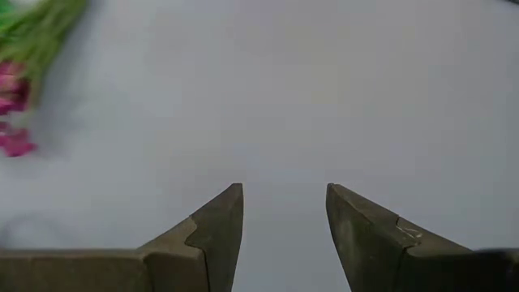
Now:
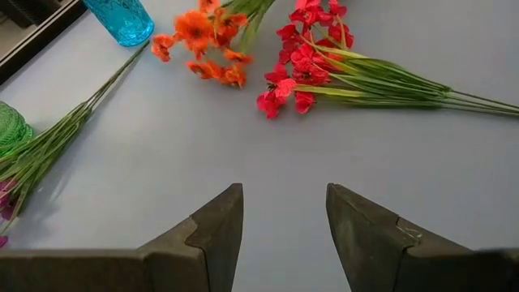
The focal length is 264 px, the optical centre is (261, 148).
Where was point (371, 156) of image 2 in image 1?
[418, 49]
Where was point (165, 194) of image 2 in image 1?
[217, 82]
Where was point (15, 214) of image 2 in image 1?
[31, 104]
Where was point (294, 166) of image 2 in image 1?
[349, 56]
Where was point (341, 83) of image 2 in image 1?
out of view
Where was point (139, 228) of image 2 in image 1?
[194, 116]
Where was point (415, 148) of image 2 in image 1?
[456, 44]
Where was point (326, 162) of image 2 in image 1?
[379, 53]
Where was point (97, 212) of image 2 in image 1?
[139, 102]
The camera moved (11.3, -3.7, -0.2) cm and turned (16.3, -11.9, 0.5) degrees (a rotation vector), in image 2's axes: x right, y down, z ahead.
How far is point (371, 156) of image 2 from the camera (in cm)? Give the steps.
Match in image 1: (418, 49)
Lens distortion: small
Corrected for the turn = (418, 49) rotated by (-16.3, 11.9, -0.5) degrees = (488, 118)
Disparity in x = 488 − 371 = 117 px
Pixels from centre = 488 − 261 = 227 px
Depth = (focal length × move right − pixels from centre × move ahead) ÷ disparity = (264 × 11.3 − 227 × (-0.2)) ÷ 117 = (2983.2 − (-45.4)) ÷ 117 = 3028.6 ÷ 117 = 25.9 cm
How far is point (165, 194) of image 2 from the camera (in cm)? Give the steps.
Match in image 1: (217, 82)
Lens distortion: small
Corrected for the turn = (217, 82) rotated by (-16.3, 11.9, -0.5) degrees = (273, 159)
Disparity in x = 273 − 165 = 108 px
Pixels from centre = 273 − 261 = 12 px
Depth = (focal length × move right − pixels from centre × move ahead) ÷ disparity = (264 × 11.3 − 12 × (-0.2)) ÷ 108 = (2983.2 − (-2.4)) ÷ 108 = 2985.6 ÷ 108 = 27.6 cm
